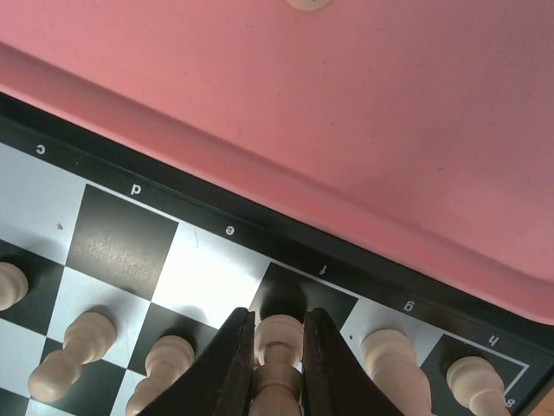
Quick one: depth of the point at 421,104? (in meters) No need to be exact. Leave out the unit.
0.11
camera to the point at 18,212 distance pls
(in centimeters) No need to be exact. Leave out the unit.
11
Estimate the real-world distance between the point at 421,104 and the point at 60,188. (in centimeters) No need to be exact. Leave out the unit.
12
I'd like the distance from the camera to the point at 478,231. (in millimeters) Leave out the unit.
116
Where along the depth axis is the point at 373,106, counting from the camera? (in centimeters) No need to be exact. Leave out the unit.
11
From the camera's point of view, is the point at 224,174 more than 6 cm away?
Yes
